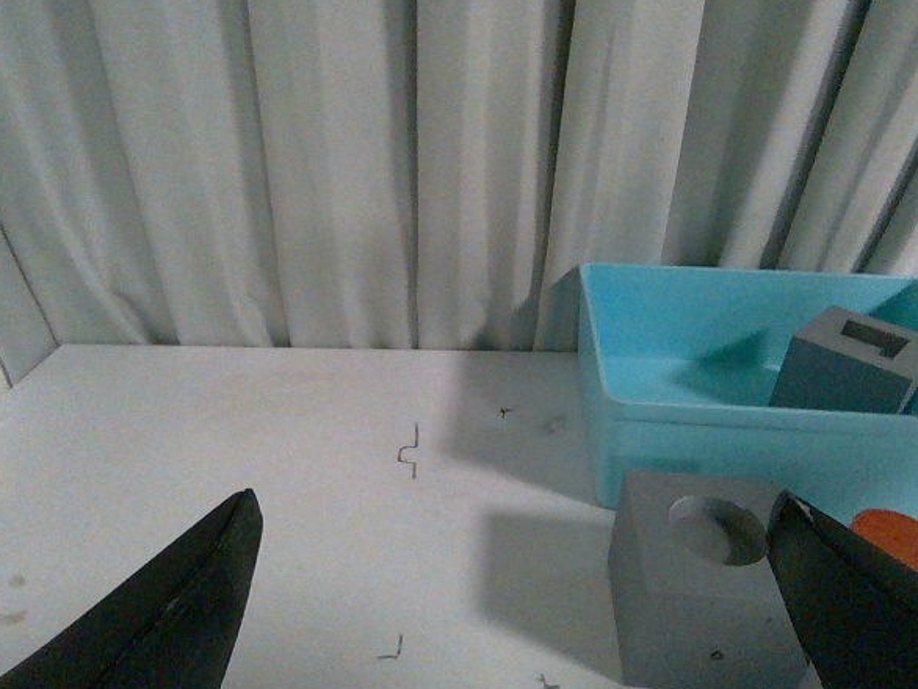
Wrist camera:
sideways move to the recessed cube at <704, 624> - 12.2 centimetres right
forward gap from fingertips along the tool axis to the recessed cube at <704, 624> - 12.8 centimetres
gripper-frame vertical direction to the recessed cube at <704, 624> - down
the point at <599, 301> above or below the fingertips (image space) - above
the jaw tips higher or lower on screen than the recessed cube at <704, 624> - higher
